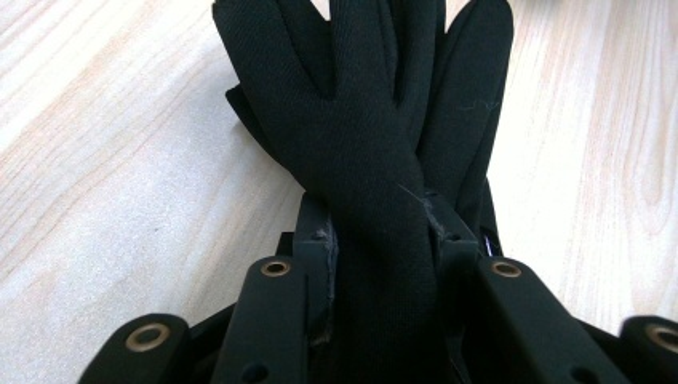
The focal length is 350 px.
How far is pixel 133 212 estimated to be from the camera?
0.106 m

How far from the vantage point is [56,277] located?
0.319ft

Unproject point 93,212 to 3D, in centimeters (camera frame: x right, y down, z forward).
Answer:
(-7.4, 0.6, 10.4)

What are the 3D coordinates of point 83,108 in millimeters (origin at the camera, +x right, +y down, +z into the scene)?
(-83, -27, 112)

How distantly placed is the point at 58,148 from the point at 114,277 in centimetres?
4.5

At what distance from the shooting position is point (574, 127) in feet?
0.503

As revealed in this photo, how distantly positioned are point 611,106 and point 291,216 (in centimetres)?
15.9

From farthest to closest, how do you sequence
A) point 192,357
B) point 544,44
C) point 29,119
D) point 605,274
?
point 544,44, point 605,274, point 29,119, point 192,357

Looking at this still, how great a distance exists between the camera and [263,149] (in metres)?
0.121

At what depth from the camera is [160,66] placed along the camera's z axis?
0.400 ft

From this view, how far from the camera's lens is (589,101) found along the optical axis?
160 millimetres

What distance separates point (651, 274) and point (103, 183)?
206 millimetres

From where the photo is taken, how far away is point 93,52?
11.8 centimetres

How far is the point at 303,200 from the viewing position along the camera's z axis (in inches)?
3.52

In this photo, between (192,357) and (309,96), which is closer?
(192,357)

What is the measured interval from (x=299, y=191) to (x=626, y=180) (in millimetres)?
143

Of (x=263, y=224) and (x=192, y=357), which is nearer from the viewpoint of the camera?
(x=192, y=357)

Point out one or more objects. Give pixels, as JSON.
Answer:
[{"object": "glove", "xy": [376, 160]}]
